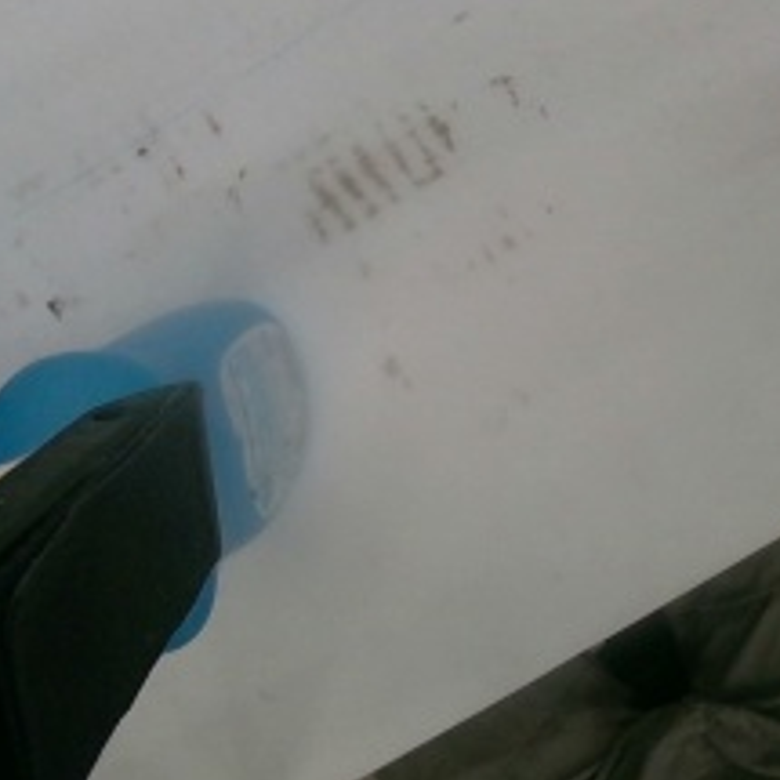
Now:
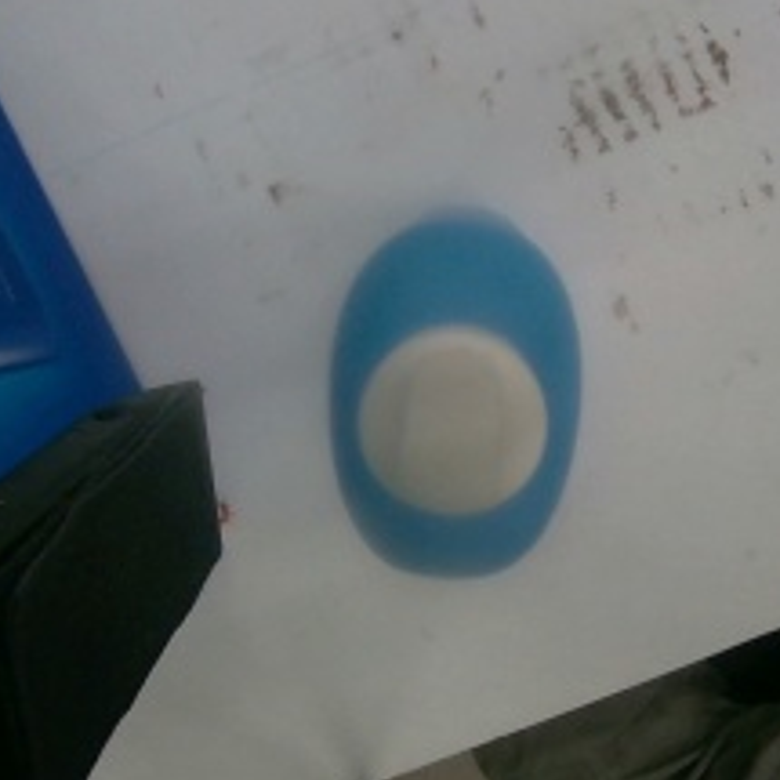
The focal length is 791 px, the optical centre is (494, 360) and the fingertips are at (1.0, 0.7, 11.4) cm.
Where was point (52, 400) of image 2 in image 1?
out of view
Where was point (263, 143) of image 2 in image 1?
[35, 263]
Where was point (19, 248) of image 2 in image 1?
out of view
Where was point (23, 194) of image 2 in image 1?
out of view
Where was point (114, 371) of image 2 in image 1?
out of view
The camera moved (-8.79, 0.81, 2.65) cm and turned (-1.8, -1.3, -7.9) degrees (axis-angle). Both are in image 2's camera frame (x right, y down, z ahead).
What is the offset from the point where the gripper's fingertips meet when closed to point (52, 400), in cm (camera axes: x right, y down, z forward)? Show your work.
Same point in image 1: out of view, so can't triangulate
Depth by eye ≈ 26.3 cm
Right of the camera = (x - centre x) × depth / focal length = (52 - 494) × 26.3 / 791 = -14.7 cm
Down from the camera = (y - centre y) × depth / focal length = (400 - 360) × 26.3 / 791 = 1.3 cm
Offset = (right, down, depth) - fingertips = (-14.7, 1.3, 26.3) - (1.0, 0.7, 11.4) = (-15.7, 0.6, 14.9) cm
Between the fingers? no
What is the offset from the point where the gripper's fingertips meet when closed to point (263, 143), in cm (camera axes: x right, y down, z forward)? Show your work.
Same point in image 1: (35, 263)
Lens distortion: small
With the camera's turn undone = (35, 263) rotated by (1.8, 1.3, 7.9) degrees = (75, 178)
Disparity in x = 75 - 263 = -188 px
Pixels from centre = 75 - 494 = -419 px
Depth = (focal length × move right - pixels from centre × move ahead) / disparity = (791 × (-8.79) - (-419) × 2.65) / (-188) = (-6952.89 - (-1110.35)) / (-188) = -5842.54 / (-188) = 31.1 cm
Right of the camera = (x - centre x) × depth / focal length = (263 - 494) × 31.1 / 791 = -9.1 cm
Down from the camera = (y - centre y) × depth / focal length = (143 - 360) × 31.1 / 791 = -8.5 cm
Offset = (right, down, depth) - fingertips = (-9.1, -8.5, 31.1) - (1.0, 0.7, 11.4) = (-10.1, -9.2, 19.7) cm
Between the fingers? no
